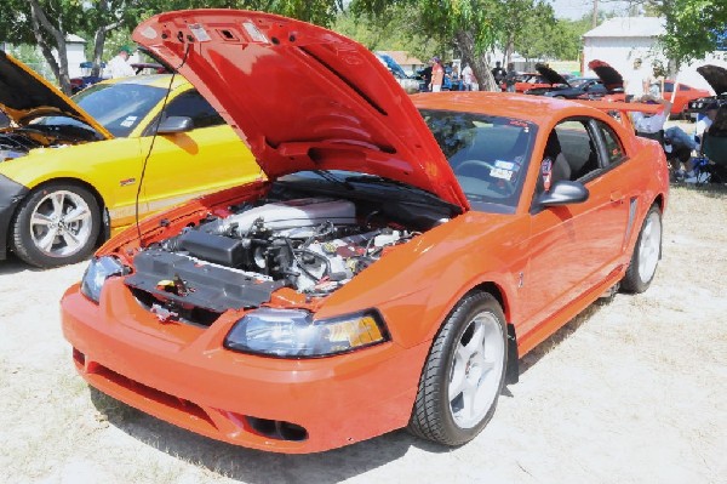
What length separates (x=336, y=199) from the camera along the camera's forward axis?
3.96 metres

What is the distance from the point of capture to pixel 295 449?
8.83ft

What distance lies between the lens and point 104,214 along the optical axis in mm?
6074

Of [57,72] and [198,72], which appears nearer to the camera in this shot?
[198,72]

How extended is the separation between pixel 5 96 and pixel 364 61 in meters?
4.54

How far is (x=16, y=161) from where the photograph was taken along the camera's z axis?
5.68 meters

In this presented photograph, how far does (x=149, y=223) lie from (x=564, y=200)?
221 cm

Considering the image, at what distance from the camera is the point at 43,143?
6.42m

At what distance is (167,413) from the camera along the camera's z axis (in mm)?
2852

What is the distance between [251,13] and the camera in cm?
273

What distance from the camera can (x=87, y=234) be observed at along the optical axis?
5973mm

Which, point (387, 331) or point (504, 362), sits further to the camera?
point (504, 362)

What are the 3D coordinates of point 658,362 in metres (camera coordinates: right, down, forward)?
(1.79, 0.73, 4.32)

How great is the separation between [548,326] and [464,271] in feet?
3.67

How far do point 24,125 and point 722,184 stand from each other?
30.1 ft

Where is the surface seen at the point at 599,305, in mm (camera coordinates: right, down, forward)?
(1737, 465, 5246)

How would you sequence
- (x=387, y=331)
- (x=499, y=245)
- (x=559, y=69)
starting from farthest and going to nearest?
(x=559, y=69), (x=499, y=245), (x=387, y=331)

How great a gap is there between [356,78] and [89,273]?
1.59 meters

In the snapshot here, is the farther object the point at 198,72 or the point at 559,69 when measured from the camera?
the point at 559,69

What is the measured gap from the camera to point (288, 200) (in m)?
4.03

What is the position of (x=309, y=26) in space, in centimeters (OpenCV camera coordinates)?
(-21, -84, 278)

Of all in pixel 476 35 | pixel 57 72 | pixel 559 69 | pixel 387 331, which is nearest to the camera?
pixel 387 331

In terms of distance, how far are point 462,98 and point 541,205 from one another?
114 cm
